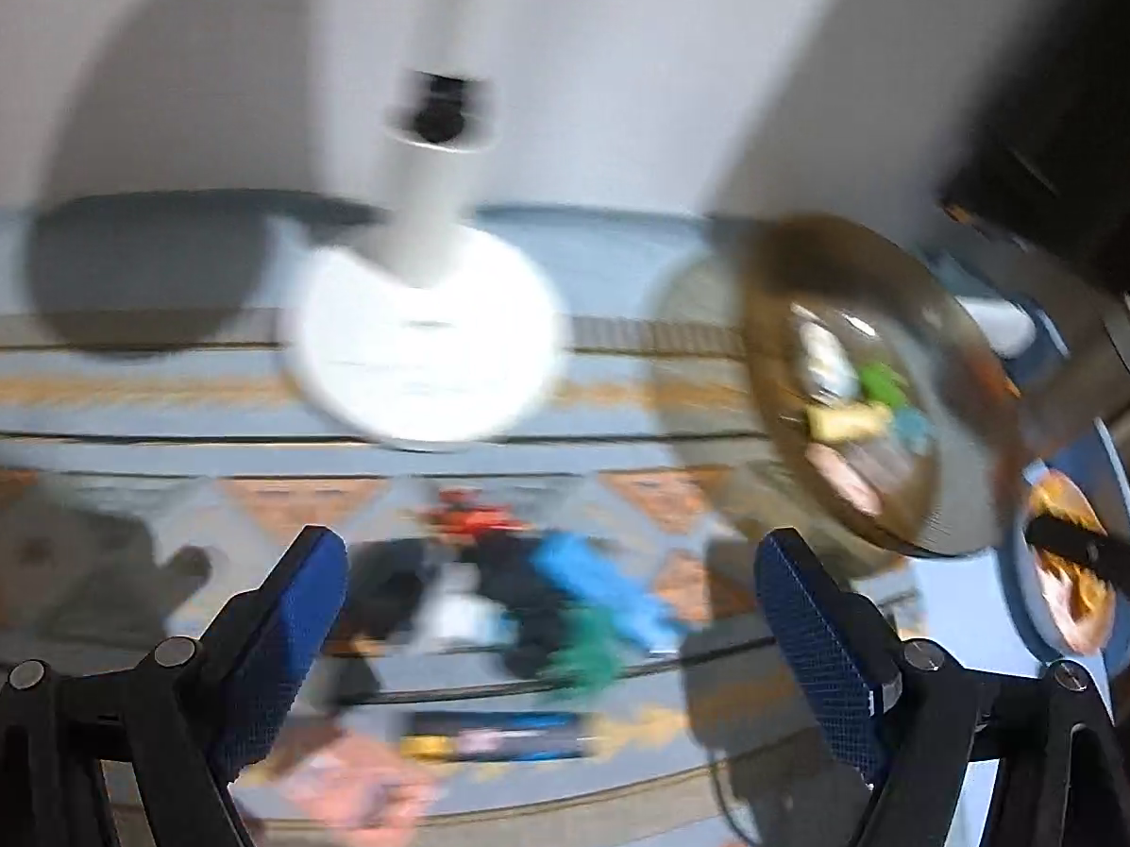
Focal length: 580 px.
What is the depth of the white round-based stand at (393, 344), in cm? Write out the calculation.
True span ≈ 16.2 cm
Edges: (286, 359), (565, 320)
Span in the image = √((565 - 286)² + (359 - 320)²) = 282 px
Depth = focal length × true span / span in the image = 580 × 16.2 / 282 = 33.3 cm
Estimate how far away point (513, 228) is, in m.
0.398
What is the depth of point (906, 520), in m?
0.351
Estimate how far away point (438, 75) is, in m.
0.232
